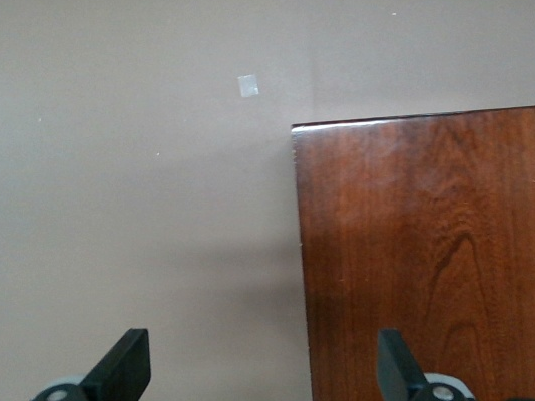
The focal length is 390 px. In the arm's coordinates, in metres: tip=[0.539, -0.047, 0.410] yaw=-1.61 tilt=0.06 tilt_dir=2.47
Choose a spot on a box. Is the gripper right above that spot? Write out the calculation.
Box: at (431, 254)
Going straight down, the gripper lands at: (288, 201)
Gap right in the picture ≈ 0.142 m
Gap up in the picture ≈ -0.023 m
Picture right, in the arm's axes = (cos(yaw), sin(yaw)) = (cos(-1.61), sin(-1.61)) = (-0.039, -0.999)
Picture up, in the arm's axes = (-sin(yaw), cos(yaw)) = (0.999, -0.039)
Move = gap right * picture right + gap up * picture up = 0.142 * (-0.039, -0.999) + (-0.023) * (0.999, -0.039) = (-0.029, -0.141) m
Target = tip + move = (0.539, -0.047) + (-0.029, -0.141) = (0.510, -0.188) m
Length of the move = sqrt((-0.029)^2 + (-0.141)^2) = 0.144 m
Lined up (within 0.02 m)? 0.144 >= 0.02, so no
